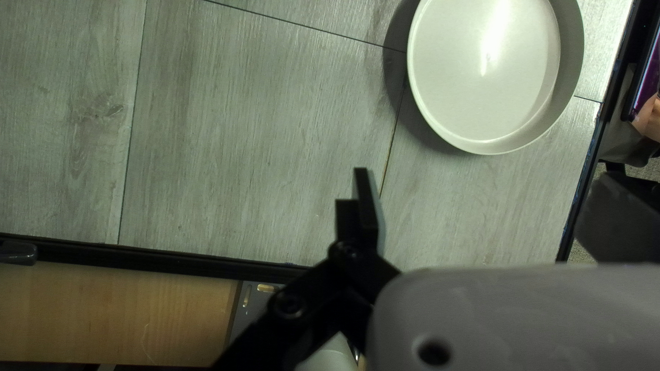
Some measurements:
What's the z-distance of point (x=604, y=195) from the camera in centimetres? No need to be exact. Number only.
14
Find the distance between point (x=57, y=40) and the camera. Report lengths in centimetres. No need to be exact. Number only.
39
If I'm looking through this camera, how far away is point (x=275, y=228) in centimetres? No need to be exact. Number only.
48
Guess how far point (x=484, y=145) is from the lens. Report lengths in centimetres. No need to be exact. Number only.
50
Compare point (x=554, y=36) with point (x=364, y=212): which one is closer to the camera?
point (x=364, y=212)
I'd like the distance from the camera to point (x=486, y=118). Report lengths in centimetres. No need to be exact. Number only.
50
